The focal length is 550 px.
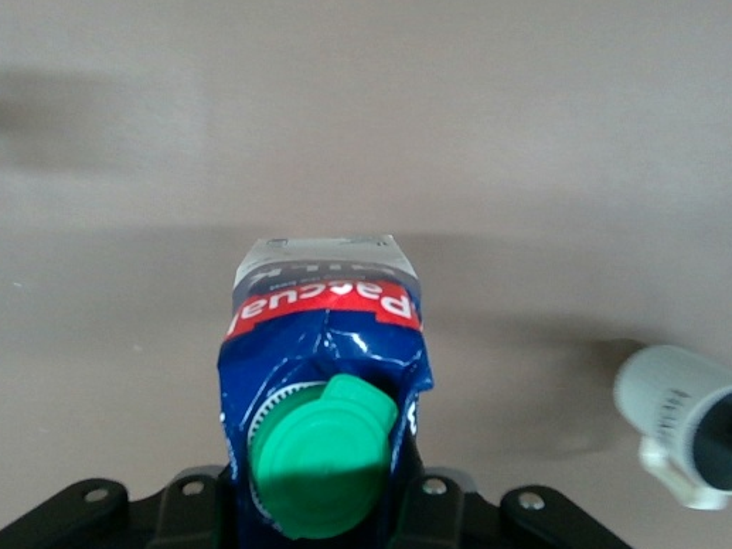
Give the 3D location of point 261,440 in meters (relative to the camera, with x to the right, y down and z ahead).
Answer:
(-0.022, 0.035, 0.118)

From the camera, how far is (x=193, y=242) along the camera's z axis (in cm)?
45.0

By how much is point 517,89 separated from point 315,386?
0.388m

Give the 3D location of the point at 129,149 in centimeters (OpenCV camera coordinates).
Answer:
(-18.8, -10.0, 43.2)

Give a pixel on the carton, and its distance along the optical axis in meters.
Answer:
(320, 338), 0.127 meters

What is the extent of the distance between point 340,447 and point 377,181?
35.1 centimetres

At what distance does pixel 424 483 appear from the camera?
12.1 centimetres

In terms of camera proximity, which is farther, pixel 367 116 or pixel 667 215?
pixel 667 215

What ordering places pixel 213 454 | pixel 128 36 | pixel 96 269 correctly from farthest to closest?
pixel 213 454
pixel 96 269
pixel 128 36

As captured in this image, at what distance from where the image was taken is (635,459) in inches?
20.41

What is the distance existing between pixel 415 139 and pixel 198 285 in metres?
0.216

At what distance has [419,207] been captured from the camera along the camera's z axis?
456mm

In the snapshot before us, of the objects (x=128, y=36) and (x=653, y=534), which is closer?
(x=128, y=36)

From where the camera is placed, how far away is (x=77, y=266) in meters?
0.448

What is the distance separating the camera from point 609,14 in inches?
17.10

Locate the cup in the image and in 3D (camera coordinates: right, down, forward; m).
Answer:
(684, 419), at (0.225, 0.102, 0.385)

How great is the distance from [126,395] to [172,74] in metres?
0.270

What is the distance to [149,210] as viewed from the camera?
17.43 inches

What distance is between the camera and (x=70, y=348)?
462 mm
